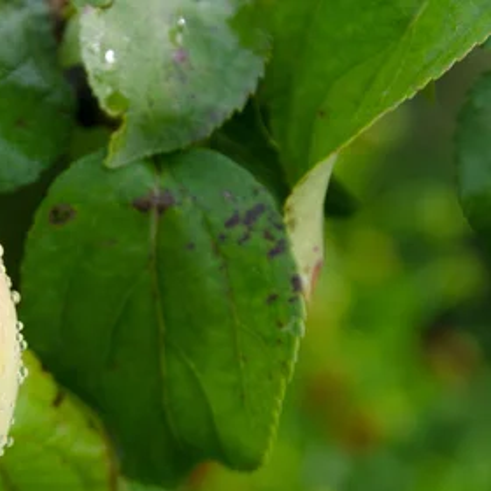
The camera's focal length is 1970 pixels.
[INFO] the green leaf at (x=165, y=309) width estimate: 5.4 cm
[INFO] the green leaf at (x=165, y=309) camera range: 40.0 cm
